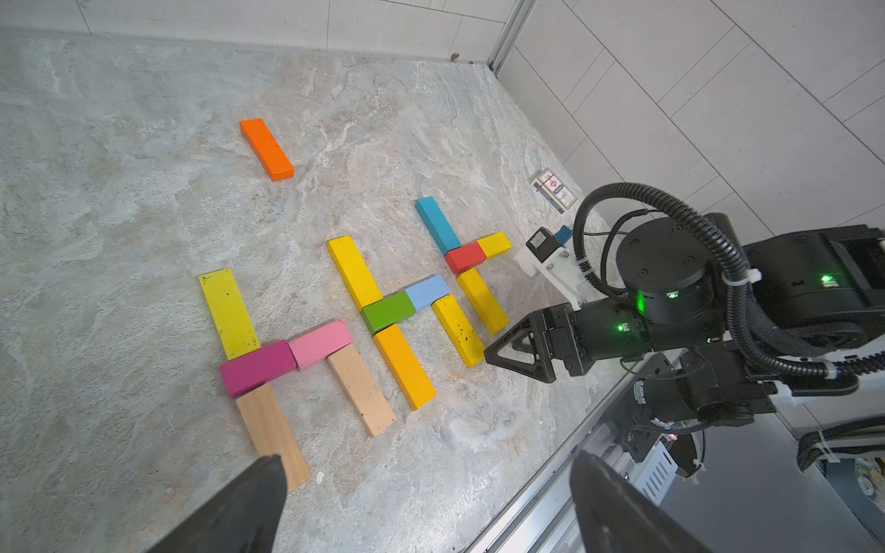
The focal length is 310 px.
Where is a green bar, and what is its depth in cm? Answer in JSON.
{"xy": [388, 312], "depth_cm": 36.4}
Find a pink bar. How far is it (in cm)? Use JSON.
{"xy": [321, 342], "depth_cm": 32.1}
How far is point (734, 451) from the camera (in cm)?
47.7
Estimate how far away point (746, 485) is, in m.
0.458
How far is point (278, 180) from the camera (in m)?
0.391
